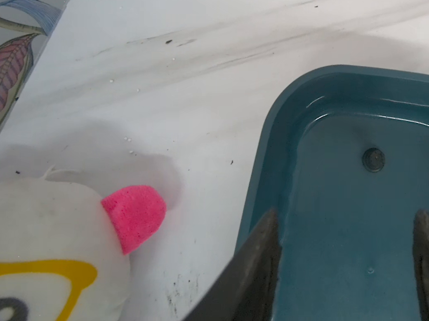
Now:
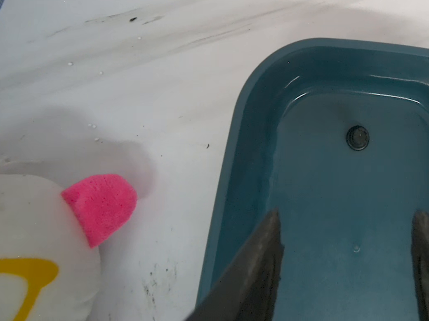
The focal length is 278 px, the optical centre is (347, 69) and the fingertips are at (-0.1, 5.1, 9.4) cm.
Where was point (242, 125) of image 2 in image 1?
[269, 145]
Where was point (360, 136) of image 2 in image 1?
[376, 158]
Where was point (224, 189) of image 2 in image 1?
[250, 207]
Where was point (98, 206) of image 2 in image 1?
[132, 215]
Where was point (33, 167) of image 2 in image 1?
[75, 176]
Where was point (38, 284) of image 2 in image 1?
[80, 285]
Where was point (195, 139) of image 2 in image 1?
[221, 155]
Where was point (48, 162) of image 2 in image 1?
[88, 172]
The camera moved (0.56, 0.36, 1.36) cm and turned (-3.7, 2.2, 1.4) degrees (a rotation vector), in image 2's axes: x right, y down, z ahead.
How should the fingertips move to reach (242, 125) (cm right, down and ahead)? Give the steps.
In image 1: (269, 145)
Lens distortion: small
Corrected for the turn = (269, 145) rotated by (3.7, -2.2, -1.4) degrees = (260, 129)
Parallax in x = 260 - 242 = 18 px
Pixels from centre = 260 - 347 = -87 px
Depth = (focal length × move right - pixels from centre × move ahead) / parallax = (278 × 0.56 - (-87) × 1.36) / 18 = (155.68 - (-118.32)) / 18 = 274 / 18 = 15.2 cm
Right of the camera ≈ -5.7 cm
Down from the camera ≈ 2.9 cm
Offset = (right, down, depth) - fingertips = (-5.7, 2.9, 15.2) - (-0.1, 5.1, 9.4) = (-5.6, -2.2, 5.8) cm
Would closing now pinch that exact spot? no
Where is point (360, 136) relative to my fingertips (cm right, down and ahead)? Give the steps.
In image 1: (376, 158)
Lens distortion: small
Corrected for the turn = (376, 158) rotated by (3.7, -2.2, -1.4) degrees = (367, 138)
Parallax in x = 367 - 360 = 7 px, too small to triangulate
Estimated depth ≈ 21.3 cm
Right of the camera ≈ 1.0 cm
Down from the camera ≈ 4.8 cm
Offset = (right, down, depth) - fingertips = (1.0, 4.8, 21.3) - (-0.1, 5.1, 9.4) = (1.1, -0.3, 11.9) cm
Would closing now pinch that exact spot? no
